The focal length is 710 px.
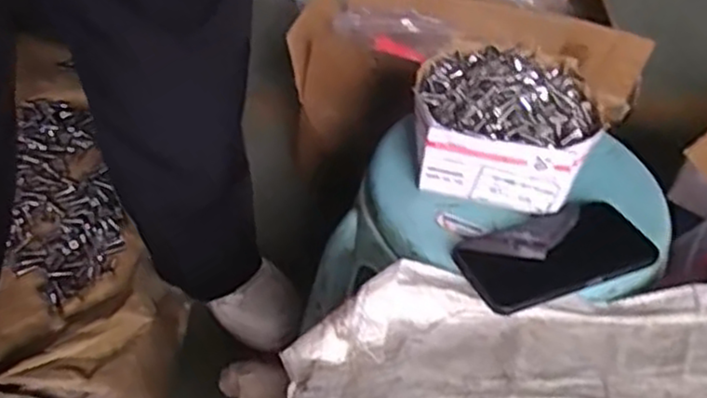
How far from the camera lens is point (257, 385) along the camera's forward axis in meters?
0.574

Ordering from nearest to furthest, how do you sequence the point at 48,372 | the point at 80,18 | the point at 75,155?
the point at 80,18 → the point at 48,372 → the point at 75,155

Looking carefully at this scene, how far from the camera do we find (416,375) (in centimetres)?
56.7

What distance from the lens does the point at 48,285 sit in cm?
96.0

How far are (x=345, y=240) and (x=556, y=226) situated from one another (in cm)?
20.9

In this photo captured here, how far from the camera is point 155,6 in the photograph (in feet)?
2.259

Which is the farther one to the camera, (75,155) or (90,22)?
(75,155)

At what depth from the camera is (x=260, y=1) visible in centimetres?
167.7

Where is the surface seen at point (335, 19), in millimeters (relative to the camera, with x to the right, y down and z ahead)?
(-31, -271, 1051)

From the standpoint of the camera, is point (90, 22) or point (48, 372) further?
point (48, 372)

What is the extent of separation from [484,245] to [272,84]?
3.081ft

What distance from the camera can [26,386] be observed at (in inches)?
32.10

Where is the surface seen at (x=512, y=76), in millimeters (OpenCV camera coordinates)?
(147, -120, 699)

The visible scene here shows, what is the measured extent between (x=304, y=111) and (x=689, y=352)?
60.6 centimetres

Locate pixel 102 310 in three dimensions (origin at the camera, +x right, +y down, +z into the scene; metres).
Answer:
(-0.335, 0.146, 0.921)

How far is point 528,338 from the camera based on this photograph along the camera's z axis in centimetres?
62.2

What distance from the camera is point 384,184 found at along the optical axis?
72.0 centimetres

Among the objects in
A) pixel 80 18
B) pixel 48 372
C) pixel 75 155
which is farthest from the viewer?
pixel 75 155

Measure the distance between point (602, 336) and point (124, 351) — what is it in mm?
524

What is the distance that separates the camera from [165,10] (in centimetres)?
69.9

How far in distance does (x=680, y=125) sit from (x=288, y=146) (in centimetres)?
65.8

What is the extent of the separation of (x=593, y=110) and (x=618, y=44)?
1.571ft

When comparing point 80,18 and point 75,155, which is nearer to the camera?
point 80,18
